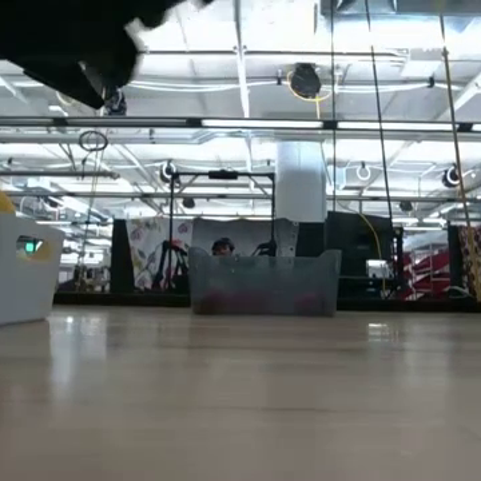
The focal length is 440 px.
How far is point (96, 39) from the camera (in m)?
0.27
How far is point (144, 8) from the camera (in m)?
0.26
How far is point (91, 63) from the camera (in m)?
0.27
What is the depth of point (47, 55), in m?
0.25
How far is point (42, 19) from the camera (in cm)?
25.1
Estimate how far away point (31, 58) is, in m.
0.25
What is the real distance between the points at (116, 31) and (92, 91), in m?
0.08
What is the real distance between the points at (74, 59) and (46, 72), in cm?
11.1
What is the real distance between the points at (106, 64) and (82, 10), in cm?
3.4
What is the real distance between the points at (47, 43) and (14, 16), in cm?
2.1
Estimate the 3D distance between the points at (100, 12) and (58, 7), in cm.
2.5
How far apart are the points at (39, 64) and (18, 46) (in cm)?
11.9
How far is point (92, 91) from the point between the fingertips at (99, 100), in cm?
2.2
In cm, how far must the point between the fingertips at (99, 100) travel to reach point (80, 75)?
3.1
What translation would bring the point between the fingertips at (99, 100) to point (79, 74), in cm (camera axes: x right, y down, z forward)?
-0.7, -1.3, -2.9
